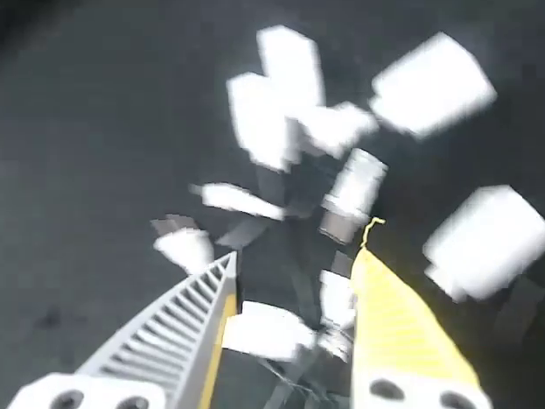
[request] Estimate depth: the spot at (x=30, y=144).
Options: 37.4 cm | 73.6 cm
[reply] 37.4 cm
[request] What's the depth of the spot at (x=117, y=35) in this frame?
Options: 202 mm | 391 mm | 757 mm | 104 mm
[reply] 391 mm
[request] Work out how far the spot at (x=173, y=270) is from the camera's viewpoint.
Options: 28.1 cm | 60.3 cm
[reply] 28.1 cm
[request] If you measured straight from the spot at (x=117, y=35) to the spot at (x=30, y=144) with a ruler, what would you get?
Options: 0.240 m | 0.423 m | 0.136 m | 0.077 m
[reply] 0.136 m
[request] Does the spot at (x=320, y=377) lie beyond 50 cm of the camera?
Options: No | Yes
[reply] No
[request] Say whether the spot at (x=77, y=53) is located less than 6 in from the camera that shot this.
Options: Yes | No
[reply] No
